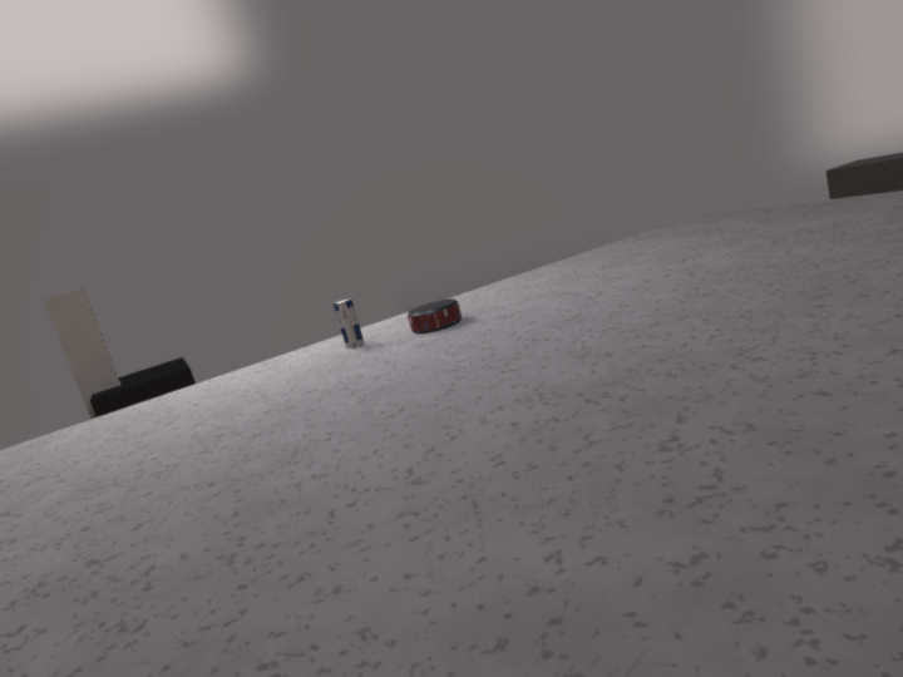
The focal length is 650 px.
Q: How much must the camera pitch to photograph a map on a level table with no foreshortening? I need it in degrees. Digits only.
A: 78
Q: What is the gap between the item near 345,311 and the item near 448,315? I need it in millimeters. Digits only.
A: 83
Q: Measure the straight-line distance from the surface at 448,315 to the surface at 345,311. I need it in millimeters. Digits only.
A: 170
